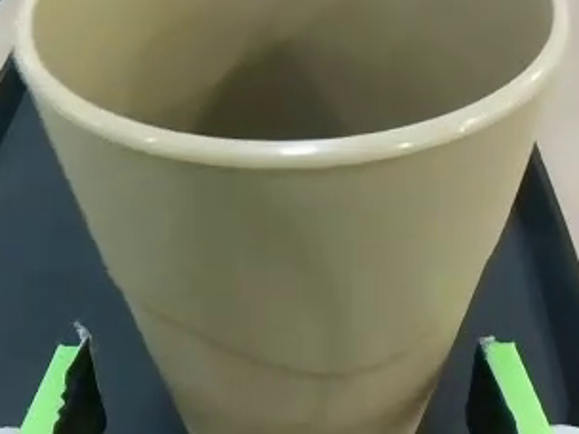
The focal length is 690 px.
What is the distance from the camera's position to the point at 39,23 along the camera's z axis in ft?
0.33

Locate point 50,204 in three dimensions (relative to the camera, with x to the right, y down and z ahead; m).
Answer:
(-0.105, -0.005, 0.292)

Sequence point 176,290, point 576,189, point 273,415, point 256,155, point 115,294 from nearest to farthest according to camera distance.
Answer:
1. point 256,155
2. point 176,290
3. point 273,415
4. point 115,294
5. point 576,189

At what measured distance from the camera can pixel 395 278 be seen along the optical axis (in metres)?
0.10

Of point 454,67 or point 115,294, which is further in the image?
point 115,294

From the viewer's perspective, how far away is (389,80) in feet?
0.50

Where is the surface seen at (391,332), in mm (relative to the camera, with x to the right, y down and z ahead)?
(16, 18, 107)

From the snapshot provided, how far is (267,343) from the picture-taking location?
0.10m

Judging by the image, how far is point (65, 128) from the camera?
85 millimetres

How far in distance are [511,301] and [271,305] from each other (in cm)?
17.4

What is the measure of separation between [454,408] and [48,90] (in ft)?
0.58

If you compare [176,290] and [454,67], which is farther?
[454,67]

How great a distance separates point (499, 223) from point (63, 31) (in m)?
0.08

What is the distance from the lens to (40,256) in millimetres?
272

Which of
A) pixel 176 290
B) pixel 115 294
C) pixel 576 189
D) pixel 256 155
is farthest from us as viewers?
pixel 576 189

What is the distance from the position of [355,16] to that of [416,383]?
0.256 feet

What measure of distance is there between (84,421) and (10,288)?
15.2 centimetres

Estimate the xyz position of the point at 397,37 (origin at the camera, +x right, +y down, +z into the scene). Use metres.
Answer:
(0.023, -0.038, 0.144)

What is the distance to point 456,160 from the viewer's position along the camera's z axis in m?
0.08

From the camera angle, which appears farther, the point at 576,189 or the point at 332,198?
the point at 576,189

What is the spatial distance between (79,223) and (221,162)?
0.22 m

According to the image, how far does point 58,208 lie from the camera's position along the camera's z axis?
29.1 cm

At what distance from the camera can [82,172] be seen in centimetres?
9.1
